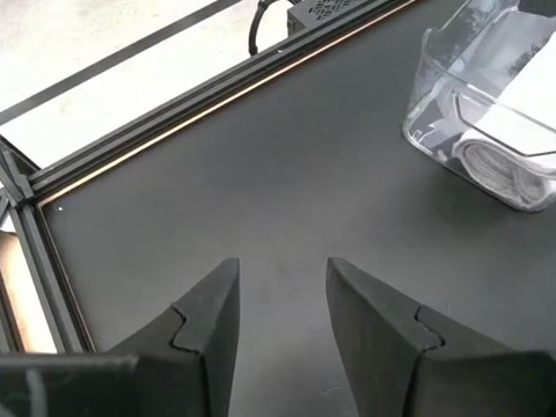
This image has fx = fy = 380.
> Going 4 inches along the direction the fingers point: short of the white towel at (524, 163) still?
Yes.
> What's the lateral misalignment of the white towel relative to the jaws? In inches, please. No need to be exact. Just the number. Use signs: + is right.
8
